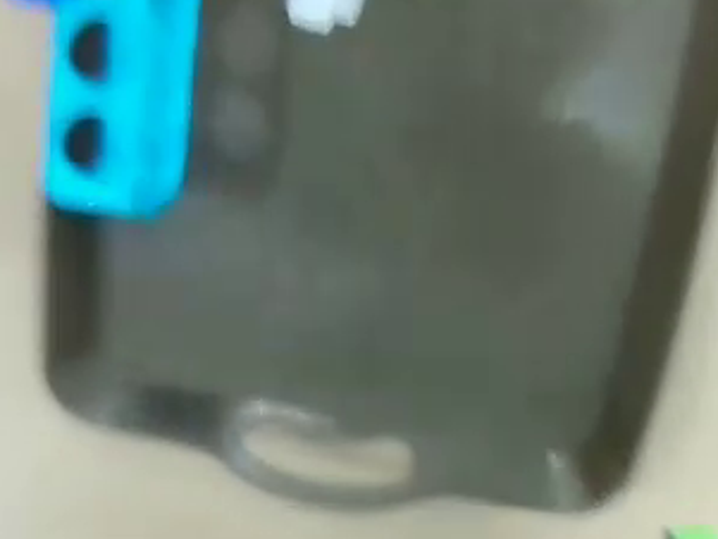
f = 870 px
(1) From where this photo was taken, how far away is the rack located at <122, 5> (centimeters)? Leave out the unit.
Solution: 31.3
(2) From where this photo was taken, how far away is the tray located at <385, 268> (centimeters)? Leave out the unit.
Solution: 39.1
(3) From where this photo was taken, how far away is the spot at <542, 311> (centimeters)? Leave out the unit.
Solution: 38.8
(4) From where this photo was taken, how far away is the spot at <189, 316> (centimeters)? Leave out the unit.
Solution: 41.1
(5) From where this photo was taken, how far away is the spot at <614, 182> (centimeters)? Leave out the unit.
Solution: 36.6
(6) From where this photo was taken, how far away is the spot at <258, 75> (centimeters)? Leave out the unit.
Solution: 37.2
